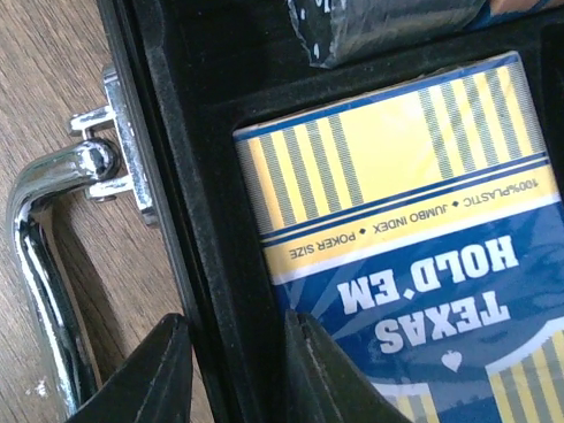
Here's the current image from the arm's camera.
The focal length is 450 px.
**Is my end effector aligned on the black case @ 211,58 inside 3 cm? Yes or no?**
no

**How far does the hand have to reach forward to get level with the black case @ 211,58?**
For the fingertips to be even with the black case @ 211,58, the arm must advance 4.2 cm.

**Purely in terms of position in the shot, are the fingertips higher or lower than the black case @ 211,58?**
The fingertips are lower in the shot.

